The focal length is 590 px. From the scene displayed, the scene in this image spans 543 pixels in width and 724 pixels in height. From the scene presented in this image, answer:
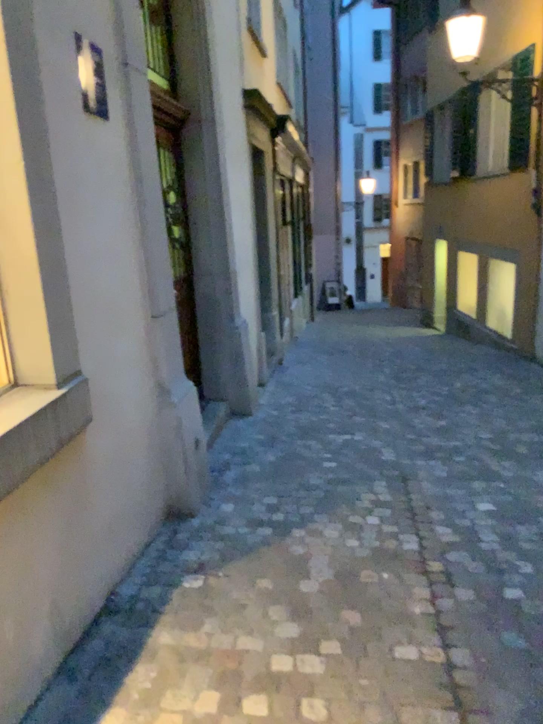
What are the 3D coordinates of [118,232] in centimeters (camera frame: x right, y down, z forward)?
(-67, -54, 262)

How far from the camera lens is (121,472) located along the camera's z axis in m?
2.60

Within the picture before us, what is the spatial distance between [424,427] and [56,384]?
3375 mm

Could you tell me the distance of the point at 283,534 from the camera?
9.71ft

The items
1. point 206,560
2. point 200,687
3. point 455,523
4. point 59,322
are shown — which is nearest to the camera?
point 200,687

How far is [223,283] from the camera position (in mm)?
4867

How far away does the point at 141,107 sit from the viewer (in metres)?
2.88

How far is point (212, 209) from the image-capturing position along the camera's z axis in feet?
15.6

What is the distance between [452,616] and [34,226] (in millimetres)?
2049

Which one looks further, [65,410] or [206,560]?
[206,560]

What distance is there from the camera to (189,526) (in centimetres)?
306

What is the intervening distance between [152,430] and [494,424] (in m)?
3.01

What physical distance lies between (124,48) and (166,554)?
234cm

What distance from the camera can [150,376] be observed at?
3.01 metres

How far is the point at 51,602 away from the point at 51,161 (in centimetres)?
146

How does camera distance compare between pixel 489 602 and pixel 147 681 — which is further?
pixel 489 602

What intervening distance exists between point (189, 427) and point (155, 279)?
0.83 meters

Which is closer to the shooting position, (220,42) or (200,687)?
(200,687)

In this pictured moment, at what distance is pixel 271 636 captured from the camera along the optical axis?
2145 mm

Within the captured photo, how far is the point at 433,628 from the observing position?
7.19 ft

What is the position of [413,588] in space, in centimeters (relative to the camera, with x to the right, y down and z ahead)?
(59, 97, 245)

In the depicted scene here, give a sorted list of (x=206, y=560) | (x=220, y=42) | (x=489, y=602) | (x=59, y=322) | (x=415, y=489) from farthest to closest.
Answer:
(x=220, y=42), (x=415, y=489), (x=206, y=560), (x=489, y=602), (x=59, y=322)

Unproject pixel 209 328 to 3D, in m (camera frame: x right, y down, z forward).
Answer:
(-0.51, -0.22, 4.95)
